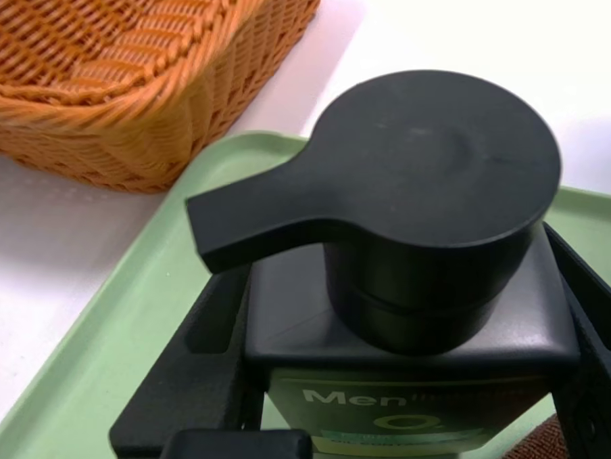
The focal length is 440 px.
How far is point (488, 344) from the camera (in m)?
0.081
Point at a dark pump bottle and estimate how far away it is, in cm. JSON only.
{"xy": [412, 340], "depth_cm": 7.5}
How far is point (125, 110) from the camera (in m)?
0.165
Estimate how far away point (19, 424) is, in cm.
17.1
